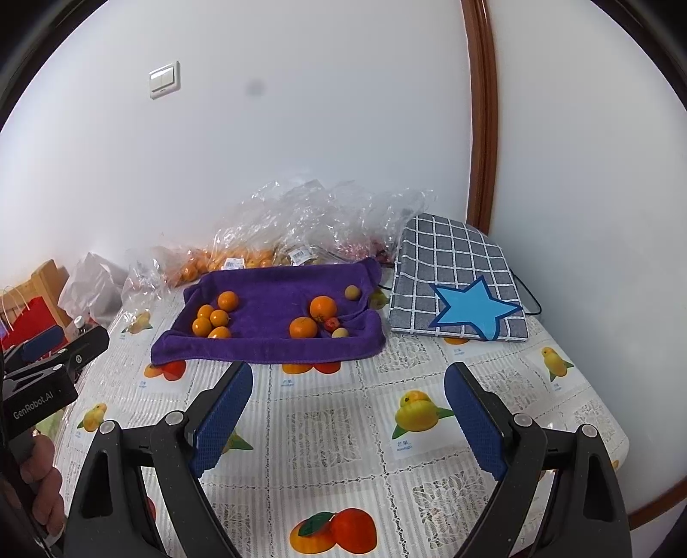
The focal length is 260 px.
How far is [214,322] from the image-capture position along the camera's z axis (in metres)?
0.406

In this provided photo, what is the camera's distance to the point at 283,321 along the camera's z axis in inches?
17.01

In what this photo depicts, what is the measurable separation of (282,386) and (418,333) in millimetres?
213

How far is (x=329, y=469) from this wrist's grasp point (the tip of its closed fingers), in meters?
0.185

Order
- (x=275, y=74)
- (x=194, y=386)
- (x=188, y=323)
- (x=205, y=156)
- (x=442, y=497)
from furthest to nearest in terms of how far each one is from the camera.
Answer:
(x=205, y=156), (x=275, y=74), (x=188, y=323), (x=194, y=386), (x=442, y=497)

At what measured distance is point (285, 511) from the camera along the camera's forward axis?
0.629ft

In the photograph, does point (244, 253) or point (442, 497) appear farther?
point (244, 253)

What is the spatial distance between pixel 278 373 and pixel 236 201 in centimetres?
46.2

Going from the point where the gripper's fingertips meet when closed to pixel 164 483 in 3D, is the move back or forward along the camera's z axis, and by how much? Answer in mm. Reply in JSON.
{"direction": "back", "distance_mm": 87}

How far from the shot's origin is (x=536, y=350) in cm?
34.3

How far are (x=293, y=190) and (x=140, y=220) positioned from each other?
1.530 feet

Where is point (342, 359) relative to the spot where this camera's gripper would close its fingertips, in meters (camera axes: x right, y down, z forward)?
(-0.009, 0.058, 0.231)

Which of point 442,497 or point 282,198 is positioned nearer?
point 442,497

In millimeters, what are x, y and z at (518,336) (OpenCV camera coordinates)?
(269, 70, 352)

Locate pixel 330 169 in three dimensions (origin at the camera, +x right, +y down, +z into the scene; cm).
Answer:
(-4.4, -30.0, 59.8)

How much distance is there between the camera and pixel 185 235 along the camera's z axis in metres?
0.615

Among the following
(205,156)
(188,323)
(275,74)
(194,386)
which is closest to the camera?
(194,386)

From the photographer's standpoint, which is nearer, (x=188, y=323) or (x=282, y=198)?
(x=188, y=323)

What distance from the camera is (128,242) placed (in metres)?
0.584

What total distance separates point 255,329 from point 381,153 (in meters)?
0.503

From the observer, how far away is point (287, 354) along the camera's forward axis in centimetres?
35.6

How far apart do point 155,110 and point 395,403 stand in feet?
2.708

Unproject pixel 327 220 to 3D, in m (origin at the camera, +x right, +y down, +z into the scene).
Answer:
(-0.047, -0.160, 0.579)

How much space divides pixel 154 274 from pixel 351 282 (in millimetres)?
450

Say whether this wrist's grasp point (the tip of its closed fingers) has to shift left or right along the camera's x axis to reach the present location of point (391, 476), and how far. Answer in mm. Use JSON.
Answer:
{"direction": "right", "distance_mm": 44}

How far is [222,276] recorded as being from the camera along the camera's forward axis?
515 millimetres

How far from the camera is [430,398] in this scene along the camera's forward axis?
1.000 feet
